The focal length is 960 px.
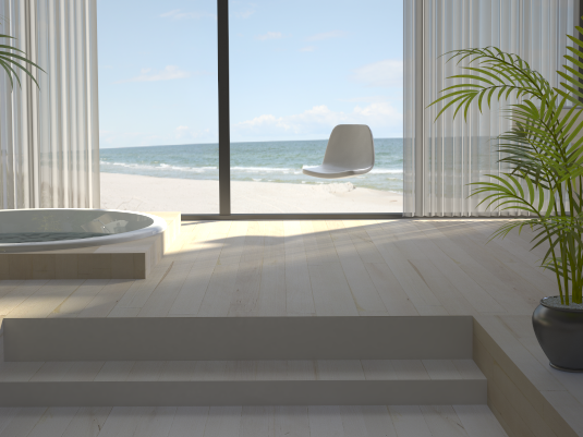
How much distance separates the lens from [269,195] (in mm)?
17069

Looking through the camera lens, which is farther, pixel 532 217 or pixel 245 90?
pixel 245 90

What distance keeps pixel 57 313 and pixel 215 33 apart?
13.3m

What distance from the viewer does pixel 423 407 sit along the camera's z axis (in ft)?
11.6

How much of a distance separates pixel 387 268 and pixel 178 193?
40.4 ft

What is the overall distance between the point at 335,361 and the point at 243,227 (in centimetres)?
269

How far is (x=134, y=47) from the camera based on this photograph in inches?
647

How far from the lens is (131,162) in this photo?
16.6 meters

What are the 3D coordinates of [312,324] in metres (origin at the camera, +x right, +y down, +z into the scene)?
(0.08, 0.41, 3.80)

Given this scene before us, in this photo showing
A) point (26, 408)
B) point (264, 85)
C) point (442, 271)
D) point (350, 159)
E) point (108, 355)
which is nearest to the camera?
point (26, 408)

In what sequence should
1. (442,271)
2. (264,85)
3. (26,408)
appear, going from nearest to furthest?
(26,408), (442,271), (264,85)

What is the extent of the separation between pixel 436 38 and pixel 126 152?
10763 millimetres

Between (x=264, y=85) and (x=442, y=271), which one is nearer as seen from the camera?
(x=442, y=271)

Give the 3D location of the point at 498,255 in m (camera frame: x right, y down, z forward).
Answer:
(1.11, 0.20, 5.22)

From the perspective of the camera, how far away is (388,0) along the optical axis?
16539mm

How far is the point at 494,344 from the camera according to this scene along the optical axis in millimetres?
3425

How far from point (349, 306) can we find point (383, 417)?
65 cm

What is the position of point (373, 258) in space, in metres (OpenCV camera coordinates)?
(0.43, 0.21, 5.13)

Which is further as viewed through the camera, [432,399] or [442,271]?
[442,271]

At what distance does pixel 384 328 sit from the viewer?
3.80 m

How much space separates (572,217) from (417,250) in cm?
253

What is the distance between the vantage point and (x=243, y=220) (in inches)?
265

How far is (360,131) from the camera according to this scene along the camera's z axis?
6.38 m
